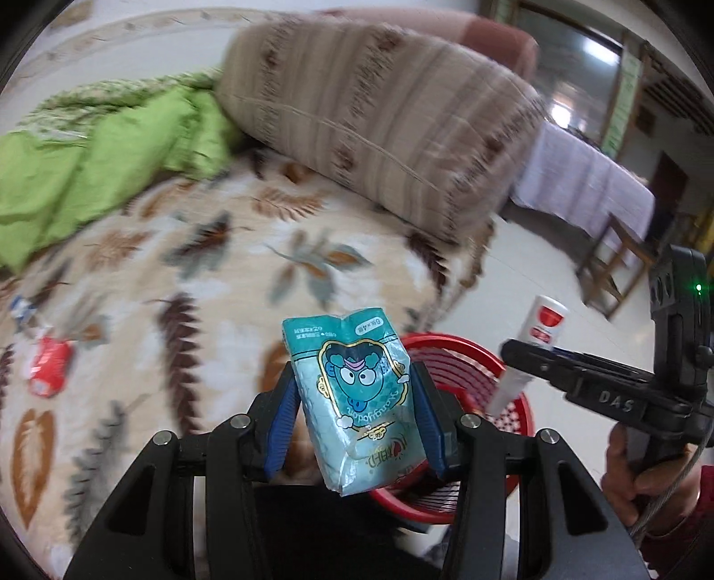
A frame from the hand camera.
what's the real distance the red basket at (469, 370) to the teal pouch at (357, 402)
Give it in m. Leave out the unit.
0.257
Determine whether the teal pouch at (357, 402) or the red basket at (469, 370) is closer to the camera.
teal pouch
Depth ordering question: the striped cushion at (379, 116) in front of pixel (403, 218) relative to the camera? Return a boolean.
True
What's the camera's distance to pixel (458, 244) in m? Leave out the unit.
0.467
From this vantage point, how far off is pixel (520, 419) in m? Leave out the unit.
0.245
Is pixel (186, 128) set back farther from the camera than pixel (533, 242)? Return a boolean.
False
ok so pixel (167, 196) and pixel (347, 378), which one is further away from the camera in this shot
pixel (167, 196)
How far is the striped cushion at (379, 116) away from pixel (403, 218) in m? Leave out the unit.
0.195
